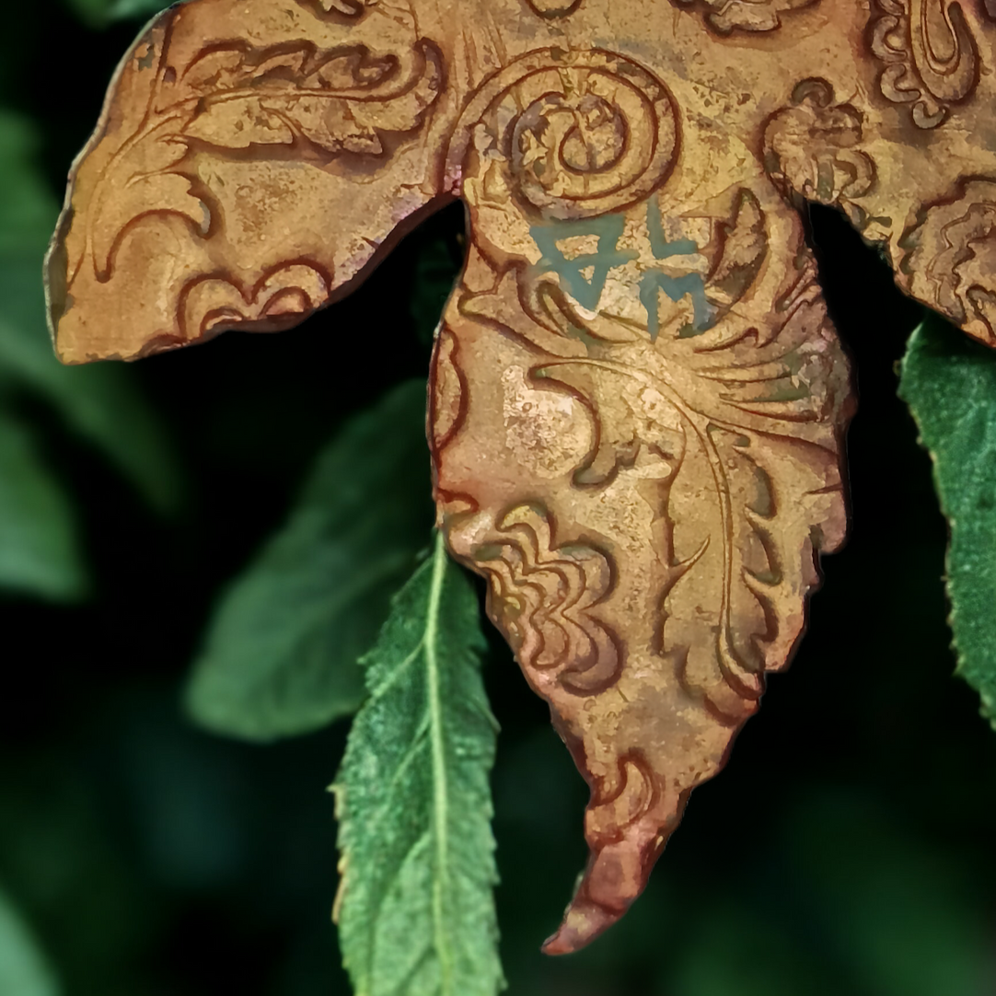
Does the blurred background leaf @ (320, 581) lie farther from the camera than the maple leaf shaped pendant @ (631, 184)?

Yes.

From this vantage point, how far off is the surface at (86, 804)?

About 161 mm.

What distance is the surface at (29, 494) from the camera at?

About 154 mm.

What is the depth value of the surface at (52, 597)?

About 157 mm.

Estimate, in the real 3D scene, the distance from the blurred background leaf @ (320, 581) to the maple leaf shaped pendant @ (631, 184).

About 47 mm.

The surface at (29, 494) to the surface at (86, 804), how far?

About 24 mm.

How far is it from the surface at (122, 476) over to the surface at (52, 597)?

About 10 mm.

